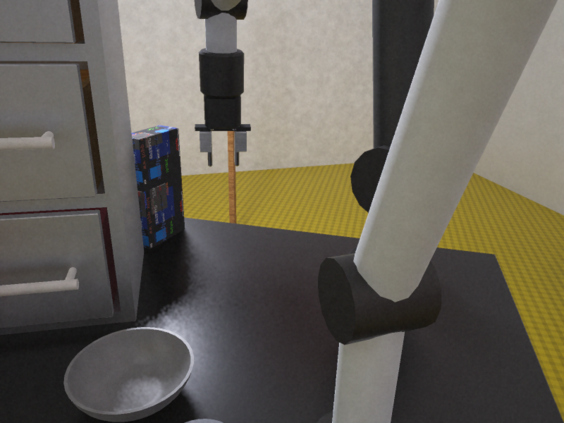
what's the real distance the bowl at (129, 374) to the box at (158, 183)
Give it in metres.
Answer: 0.321 meters
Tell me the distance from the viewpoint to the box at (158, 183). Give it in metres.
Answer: 0.717 meters
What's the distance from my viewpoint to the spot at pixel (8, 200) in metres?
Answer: 0.465 meters
